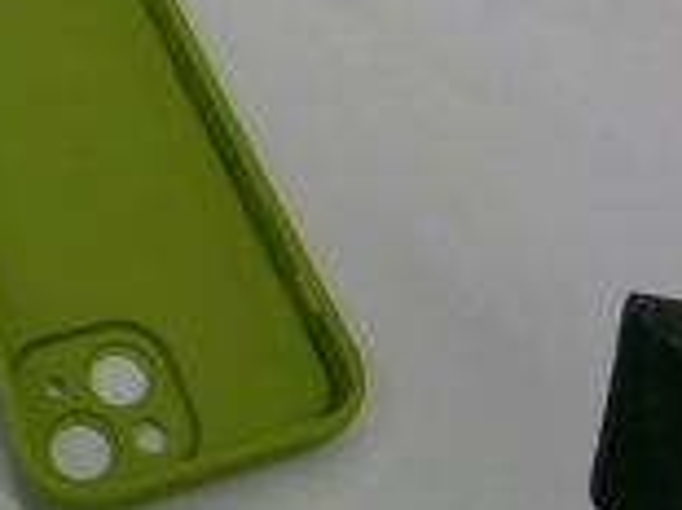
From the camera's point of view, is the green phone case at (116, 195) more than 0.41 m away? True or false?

False

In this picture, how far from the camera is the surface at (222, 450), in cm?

Depth: 19.0 cm.

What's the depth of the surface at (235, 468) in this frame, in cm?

I'd estimate 19.4 cm.

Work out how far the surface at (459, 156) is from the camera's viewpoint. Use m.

About 0.268 m from the camera.

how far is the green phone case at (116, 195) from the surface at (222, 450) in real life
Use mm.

I get 68 mm.

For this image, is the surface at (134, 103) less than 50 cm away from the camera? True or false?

True

